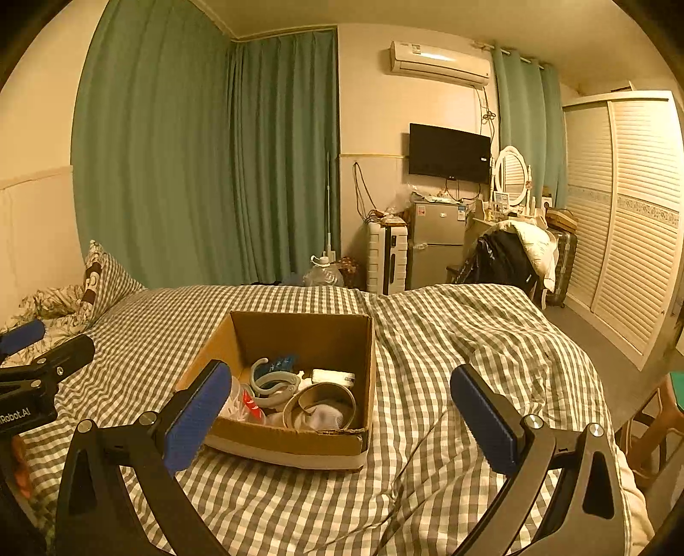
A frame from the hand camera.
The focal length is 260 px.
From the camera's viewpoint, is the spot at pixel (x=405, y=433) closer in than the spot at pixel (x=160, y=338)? Yep.
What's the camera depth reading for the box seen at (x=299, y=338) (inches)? 15.4 in.
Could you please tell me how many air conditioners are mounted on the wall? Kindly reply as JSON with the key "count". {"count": 1}
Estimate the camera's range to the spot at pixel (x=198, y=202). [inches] 58.9 in.
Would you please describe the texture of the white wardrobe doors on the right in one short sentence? The white wardrobe doors have horizontal louvred slats with a decorative band across the middle.
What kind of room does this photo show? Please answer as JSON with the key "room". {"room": "bedroom"}
